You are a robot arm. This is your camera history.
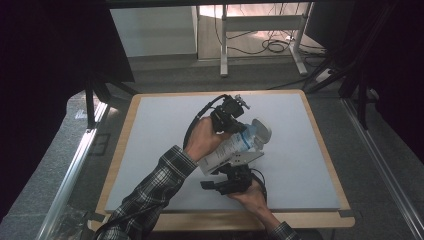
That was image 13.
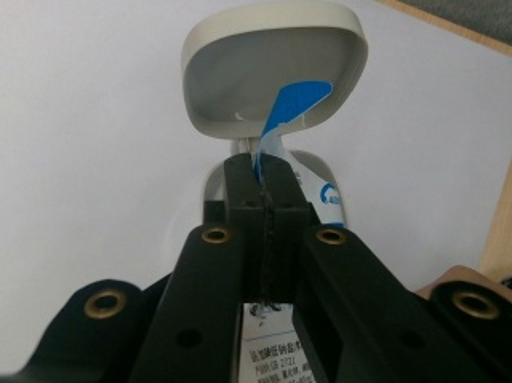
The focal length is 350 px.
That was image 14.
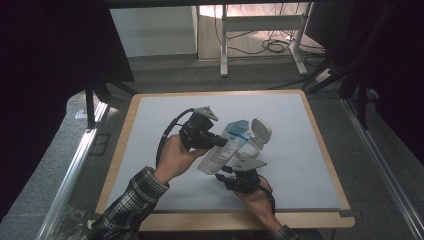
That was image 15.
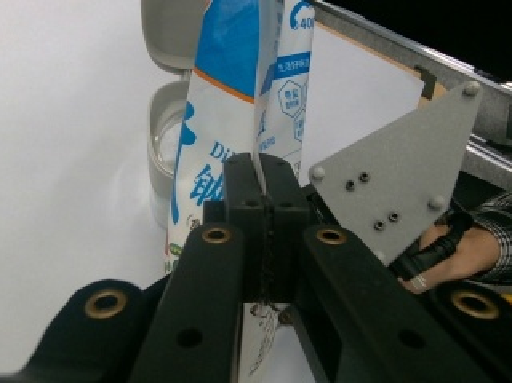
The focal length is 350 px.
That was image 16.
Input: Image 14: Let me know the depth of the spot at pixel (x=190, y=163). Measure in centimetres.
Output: approximately 29.2 cm
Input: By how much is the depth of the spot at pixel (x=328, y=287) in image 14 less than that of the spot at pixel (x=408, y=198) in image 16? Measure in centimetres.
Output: 8.6 cm
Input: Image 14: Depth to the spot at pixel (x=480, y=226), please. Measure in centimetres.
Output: approximately 30.2 cm
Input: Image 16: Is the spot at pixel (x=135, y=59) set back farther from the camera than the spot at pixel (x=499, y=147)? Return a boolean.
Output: false
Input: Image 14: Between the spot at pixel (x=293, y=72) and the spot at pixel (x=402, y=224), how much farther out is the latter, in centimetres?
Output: approximately 14.6 cm
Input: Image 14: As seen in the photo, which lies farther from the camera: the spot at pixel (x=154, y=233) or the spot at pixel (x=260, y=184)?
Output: the spot at pixel (x=154, y=233)
